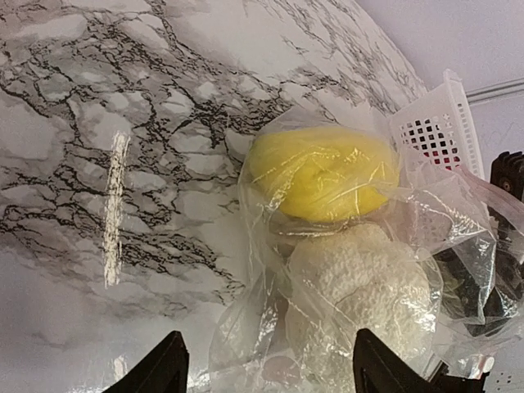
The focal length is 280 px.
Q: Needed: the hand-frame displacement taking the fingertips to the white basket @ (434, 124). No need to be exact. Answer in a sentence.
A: The fingertips need to go 201 millimeters to the right, 54 millimeters up and 236 millimeters forward.
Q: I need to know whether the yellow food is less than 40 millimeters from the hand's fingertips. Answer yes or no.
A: No.
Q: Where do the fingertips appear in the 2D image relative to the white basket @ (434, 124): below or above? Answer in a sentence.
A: The fingertips appear below the white basket @ (434, 124) in the 2D image.
